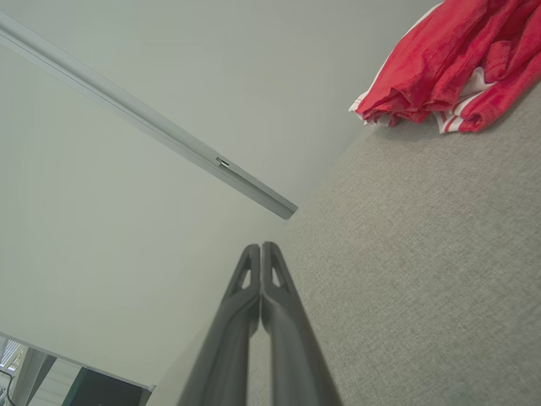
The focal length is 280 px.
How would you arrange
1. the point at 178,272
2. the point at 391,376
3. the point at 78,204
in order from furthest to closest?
the point at 178,272 > the point at 78,204 > the point at 391,376

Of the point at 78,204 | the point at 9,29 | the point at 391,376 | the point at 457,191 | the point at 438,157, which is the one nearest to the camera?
the point at 391,376

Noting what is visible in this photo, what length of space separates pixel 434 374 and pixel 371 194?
0.182 meters

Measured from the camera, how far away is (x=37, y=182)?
72.8 cm

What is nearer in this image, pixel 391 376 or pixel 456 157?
pixel 391 376

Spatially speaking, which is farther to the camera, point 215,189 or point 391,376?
point 215,189

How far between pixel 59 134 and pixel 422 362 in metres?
0.862

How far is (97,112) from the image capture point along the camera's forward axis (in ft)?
2.219

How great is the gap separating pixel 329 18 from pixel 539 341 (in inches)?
26.56

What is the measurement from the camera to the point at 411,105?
26.5 centimetres

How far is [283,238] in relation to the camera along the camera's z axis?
1.452ft

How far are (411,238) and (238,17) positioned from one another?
601 millimetres

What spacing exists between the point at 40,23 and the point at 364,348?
0.844 m

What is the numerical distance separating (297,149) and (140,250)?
56.2cm

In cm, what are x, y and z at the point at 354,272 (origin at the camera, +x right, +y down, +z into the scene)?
(7.5, 6.2, 24.9)

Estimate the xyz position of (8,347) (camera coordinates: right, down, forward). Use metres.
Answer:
(-1.308, 0.718, 1.228)

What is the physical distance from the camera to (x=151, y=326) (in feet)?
3.142

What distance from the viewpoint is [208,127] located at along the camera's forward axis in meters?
0.698

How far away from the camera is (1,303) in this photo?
870mm

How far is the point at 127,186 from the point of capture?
75.4 cm

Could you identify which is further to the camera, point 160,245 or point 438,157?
point 160,245

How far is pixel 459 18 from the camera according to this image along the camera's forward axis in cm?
23.0

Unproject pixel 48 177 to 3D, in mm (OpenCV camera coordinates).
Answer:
(-604, -69, 726)
